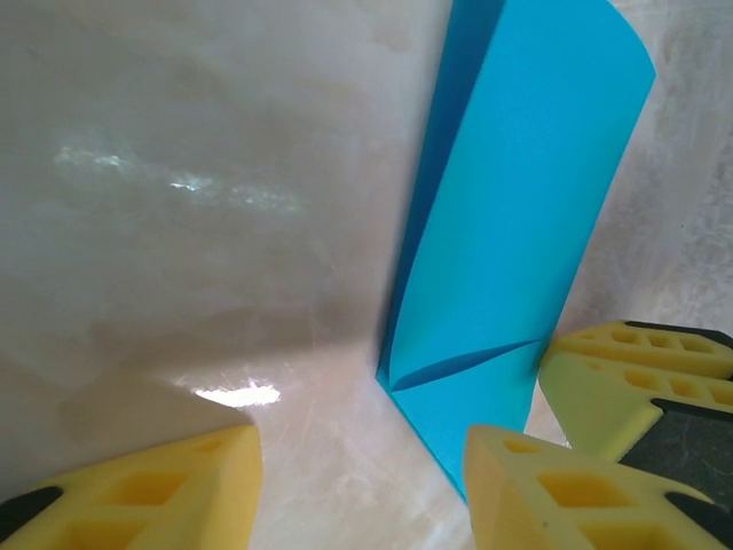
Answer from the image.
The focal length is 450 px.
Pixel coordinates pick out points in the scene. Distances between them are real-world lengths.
Question: Any idea how far pixel <356, 525> is from pixel <72, 312>?
Answer: around 10 cm

Question: Any idea how far pixel <244, 329> is from pixel <168, 189>?
Answer: around 3 cm

Question: Any idea how far pixel <568, 125> is from pixel <621, 407>?
Answer: around 8 cm

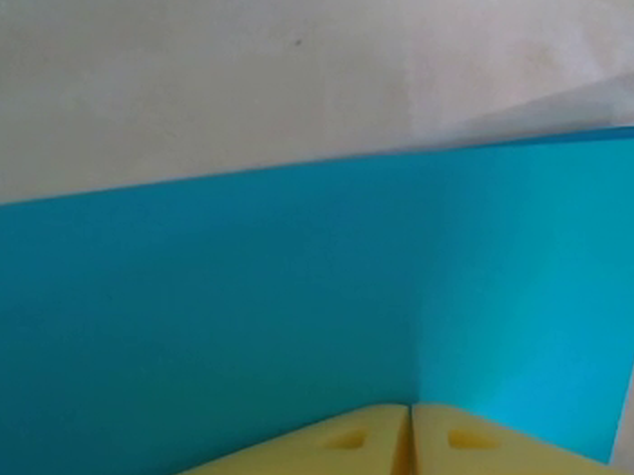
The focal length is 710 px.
Question: Any idea how far pixel <221, 309> is from pixel <470, 270>?
Answer: around 3 cm

Question: Any idea how far pixel <358, 47> is from pixel <587, 190>?
Answer: around 4 cm

Question: Any idea how far pixel <161, 325> is from pixel <246, 156>?
Answer: around 2 cm

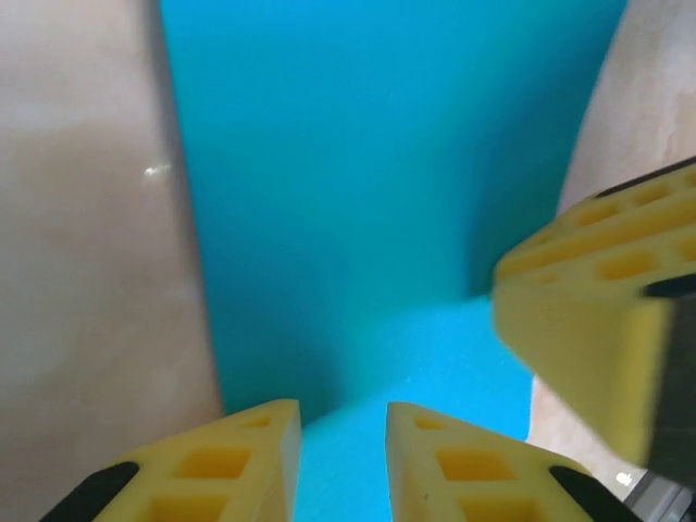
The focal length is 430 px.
Question: Any idea how far pixel <476, 64> is from pixel <358, 287>?
Answer: around 7 cm

Question: Any idea how far pixel <223, 370> is from pixel <124, 359>?
Answer: around 2 cm

Question: Any idea how far pixel <158, 45> is from pixel <127, 427>?
Answer: around 7 cm

